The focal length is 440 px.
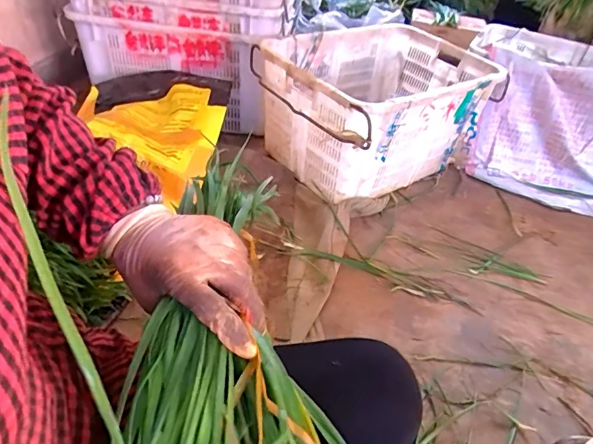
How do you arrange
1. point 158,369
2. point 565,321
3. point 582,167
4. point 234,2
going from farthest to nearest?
point 582,167, point 234,2, point 565,321, point 158,369

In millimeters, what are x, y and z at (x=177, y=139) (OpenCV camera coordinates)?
(-338, -235, 1284)

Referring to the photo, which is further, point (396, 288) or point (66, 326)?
point (396, 288)

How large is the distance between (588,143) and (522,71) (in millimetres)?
360

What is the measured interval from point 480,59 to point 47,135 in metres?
1.492

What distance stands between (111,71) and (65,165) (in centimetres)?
130.6

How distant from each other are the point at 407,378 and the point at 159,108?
1.195 m

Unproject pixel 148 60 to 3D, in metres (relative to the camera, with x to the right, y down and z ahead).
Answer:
(-0.486, -0.533, 1.480)

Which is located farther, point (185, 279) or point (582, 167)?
point (582, 167)

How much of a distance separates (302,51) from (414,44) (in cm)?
50.1

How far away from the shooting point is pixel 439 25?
2.329 m

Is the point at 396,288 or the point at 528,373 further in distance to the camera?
the point at 396,288

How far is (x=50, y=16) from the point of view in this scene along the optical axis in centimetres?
149.4

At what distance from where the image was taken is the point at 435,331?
1015 mm

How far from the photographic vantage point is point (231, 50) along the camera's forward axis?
4.724ft

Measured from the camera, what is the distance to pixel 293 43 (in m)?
1.382

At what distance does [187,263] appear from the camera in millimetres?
342

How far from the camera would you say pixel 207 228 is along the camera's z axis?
371 mm

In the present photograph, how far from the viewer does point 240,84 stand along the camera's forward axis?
4.961 feet

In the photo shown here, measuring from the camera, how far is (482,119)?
1575 millimetres

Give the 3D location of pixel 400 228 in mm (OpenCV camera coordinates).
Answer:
(307, 19, 1290)

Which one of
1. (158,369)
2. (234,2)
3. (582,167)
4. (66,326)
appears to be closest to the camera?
(66,326)

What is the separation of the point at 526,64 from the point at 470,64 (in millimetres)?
192
